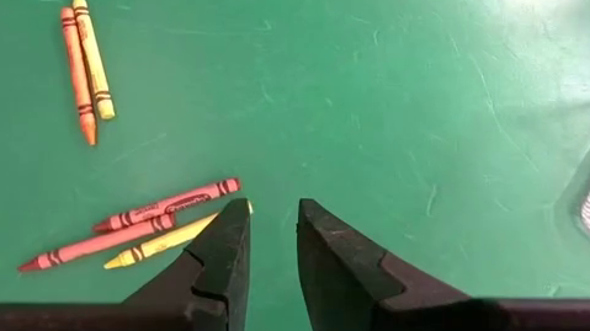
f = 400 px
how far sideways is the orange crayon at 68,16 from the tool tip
Left 12.3 cm
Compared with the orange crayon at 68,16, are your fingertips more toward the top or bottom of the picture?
Bottom
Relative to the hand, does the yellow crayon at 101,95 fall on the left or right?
Left
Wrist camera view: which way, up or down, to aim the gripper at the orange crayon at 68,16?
Up
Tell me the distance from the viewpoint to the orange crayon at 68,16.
25.7 cm
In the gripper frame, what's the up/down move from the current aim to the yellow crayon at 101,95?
Up 0.2 cm
